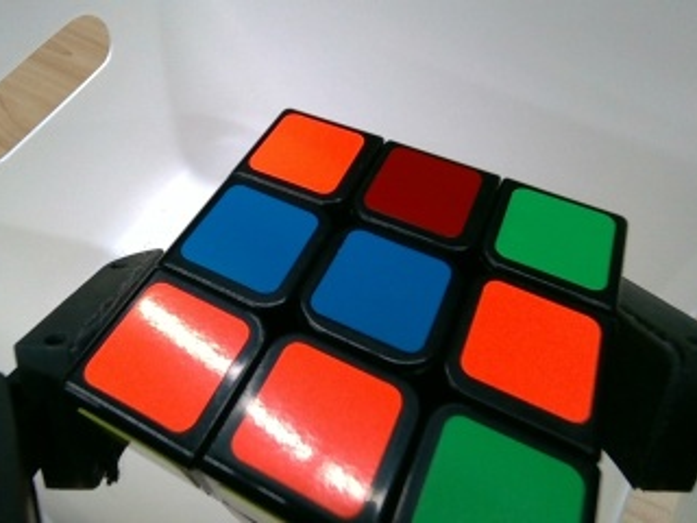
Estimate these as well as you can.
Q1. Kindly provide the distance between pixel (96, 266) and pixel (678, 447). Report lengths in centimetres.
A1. Best guess: 26.1 centimetres.

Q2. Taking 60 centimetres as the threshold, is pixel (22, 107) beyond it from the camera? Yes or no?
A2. no

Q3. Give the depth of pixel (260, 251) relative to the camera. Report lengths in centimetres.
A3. Estimated at 7.4 centimetres.

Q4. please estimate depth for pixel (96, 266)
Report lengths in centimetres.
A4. It's about 25.2 centimetres away.

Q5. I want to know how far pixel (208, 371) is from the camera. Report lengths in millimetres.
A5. It's about 63 millimetres away.

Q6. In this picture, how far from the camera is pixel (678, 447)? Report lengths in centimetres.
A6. Around 7.4 centimetres.

